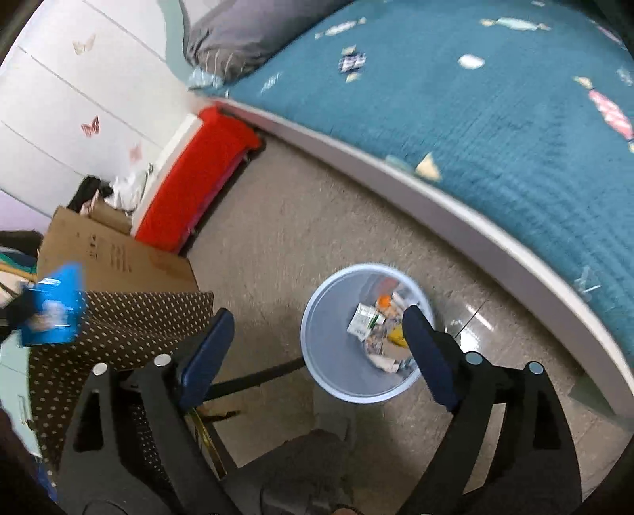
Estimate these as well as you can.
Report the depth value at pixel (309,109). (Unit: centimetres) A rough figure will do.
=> 41 centimetres.
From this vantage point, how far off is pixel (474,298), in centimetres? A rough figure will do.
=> 52 centimetres.
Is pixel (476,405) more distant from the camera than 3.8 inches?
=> No.
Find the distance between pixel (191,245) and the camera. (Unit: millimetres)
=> 1276 millimetres.
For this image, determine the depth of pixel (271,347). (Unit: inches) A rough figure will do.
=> 31 inches.
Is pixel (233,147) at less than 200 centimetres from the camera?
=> Yes.
